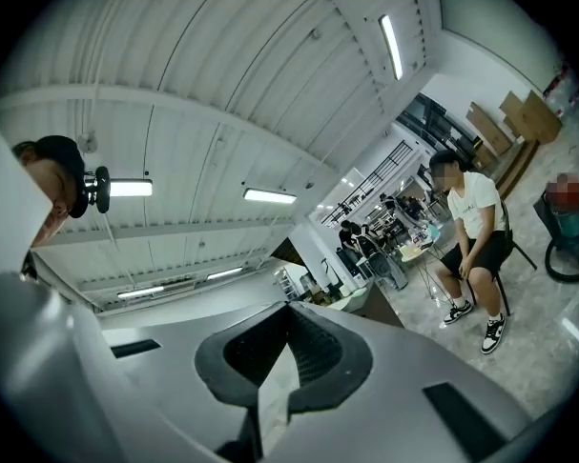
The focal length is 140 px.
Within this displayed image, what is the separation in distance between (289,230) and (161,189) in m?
3.579

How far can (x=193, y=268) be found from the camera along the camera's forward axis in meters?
3.386

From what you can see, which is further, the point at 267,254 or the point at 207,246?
the point at 267,254

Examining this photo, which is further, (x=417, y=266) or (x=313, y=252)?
(x=313, y=252)

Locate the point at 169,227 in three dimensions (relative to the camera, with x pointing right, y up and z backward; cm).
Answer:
(-203.2, 7.2, -201.5)

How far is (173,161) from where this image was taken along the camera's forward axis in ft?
4.370

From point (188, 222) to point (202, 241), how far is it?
2.582 feet

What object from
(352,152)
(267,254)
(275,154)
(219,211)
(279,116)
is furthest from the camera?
(267,254)

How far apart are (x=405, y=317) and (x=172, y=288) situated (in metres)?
5.353

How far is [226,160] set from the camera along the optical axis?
1.765 meters

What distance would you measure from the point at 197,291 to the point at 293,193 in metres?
4.337

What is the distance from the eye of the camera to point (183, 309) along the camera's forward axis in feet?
11.935

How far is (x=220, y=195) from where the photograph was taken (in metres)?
2.226

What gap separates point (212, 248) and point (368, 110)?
184.73 inches

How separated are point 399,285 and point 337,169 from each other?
9.338 ft

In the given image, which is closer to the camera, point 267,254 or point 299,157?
point 299,157

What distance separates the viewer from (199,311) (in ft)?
12.687

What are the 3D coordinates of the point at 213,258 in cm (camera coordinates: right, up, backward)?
(-218.6, -78.2, -380.1)

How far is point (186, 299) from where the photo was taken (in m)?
3.848

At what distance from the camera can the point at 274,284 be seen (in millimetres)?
5531

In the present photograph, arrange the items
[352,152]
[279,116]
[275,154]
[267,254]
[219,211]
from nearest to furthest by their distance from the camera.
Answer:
[279,116] → [275,154] → [219,211] → [352,152] → [267,254]

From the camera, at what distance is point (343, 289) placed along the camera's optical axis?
1250 mm

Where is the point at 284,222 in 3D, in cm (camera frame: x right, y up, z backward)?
(-13.7, 26.3, -412.8)
